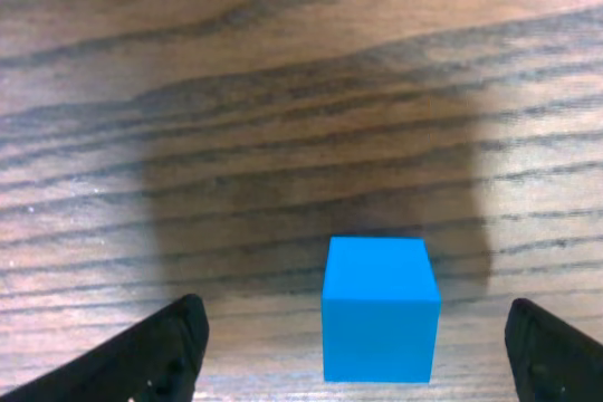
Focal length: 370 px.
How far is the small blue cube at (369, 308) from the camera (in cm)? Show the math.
Actual size ~ 2.5 cm
Edge pixels: (321, 308), (439, 310)
Size in pixels = sqrt((439 - 321)**2 + (310 - 308)**2) = 118 px
Distance = focal length * actual size / size in pixels = 370 * 2.5 / 118 = 7.8 cm
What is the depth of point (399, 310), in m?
0.078
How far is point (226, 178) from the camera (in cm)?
9.3
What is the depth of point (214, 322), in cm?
11.1
